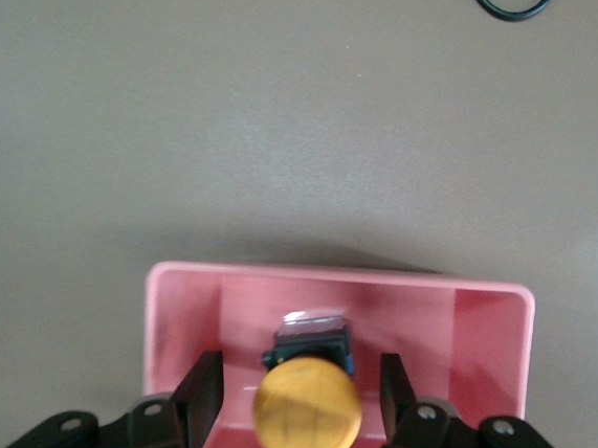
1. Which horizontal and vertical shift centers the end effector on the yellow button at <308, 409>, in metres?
0.003 m to the right, 0.001 m down.
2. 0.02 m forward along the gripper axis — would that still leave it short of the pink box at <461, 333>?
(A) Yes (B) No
A
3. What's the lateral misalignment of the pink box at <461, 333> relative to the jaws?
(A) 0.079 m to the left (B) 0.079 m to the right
B
